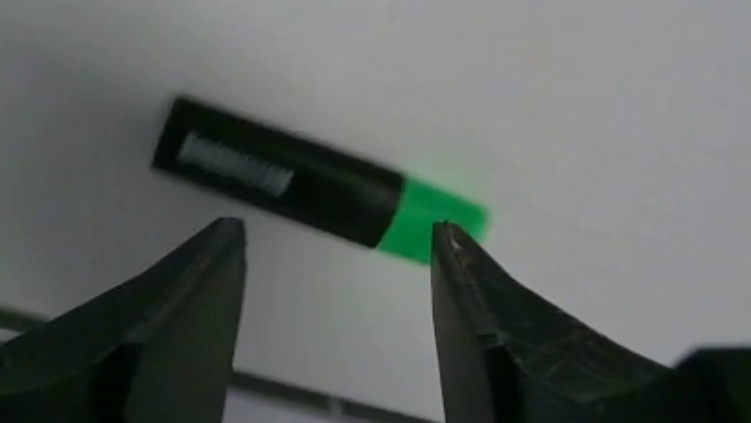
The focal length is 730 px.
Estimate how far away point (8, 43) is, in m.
0.19
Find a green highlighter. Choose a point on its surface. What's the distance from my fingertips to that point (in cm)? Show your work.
Where the fingertips would meet: pixel (333, 228), depth ≈ 14.9 cm
Green highlighter: pixel (346, 195), depth ≈ 21.8 cm
Forward = object depth - fingertip depth = 21.8 - 14.9 = 6.9 cm
Right of the fingertips ≈ 0.2 cm
Down from the fingertips ≈ -0.2 cm
Straight-line distance = √(forward² + right² + down²) = √(6.9² + 0.2² + (-0.2)²) = 6.9 cm
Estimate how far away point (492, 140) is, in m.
0.24
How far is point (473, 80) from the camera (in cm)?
22.9
